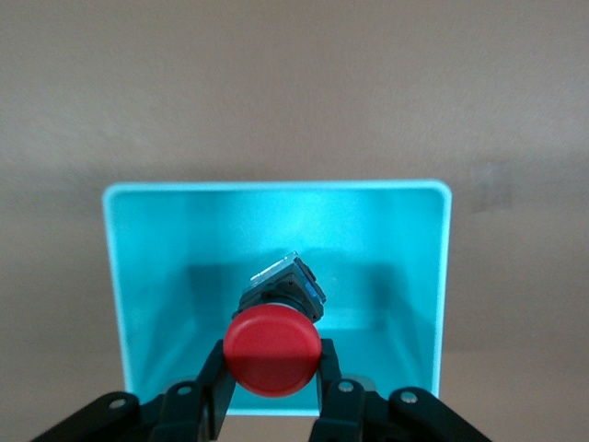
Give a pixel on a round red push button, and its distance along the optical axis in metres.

273,351, 0.136 m

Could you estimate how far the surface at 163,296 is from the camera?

0.191 m.

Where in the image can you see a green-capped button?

No green-capped button visible.

